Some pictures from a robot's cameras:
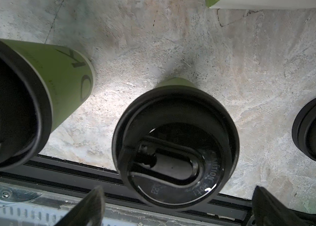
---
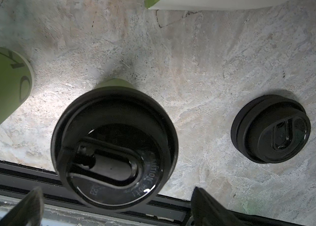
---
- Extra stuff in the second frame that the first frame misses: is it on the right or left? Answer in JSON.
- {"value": "right"}
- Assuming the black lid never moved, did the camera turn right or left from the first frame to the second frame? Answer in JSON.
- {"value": "right"}
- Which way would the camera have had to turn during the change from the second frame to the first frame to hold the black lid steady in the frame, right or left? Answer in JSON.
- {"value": "right"}
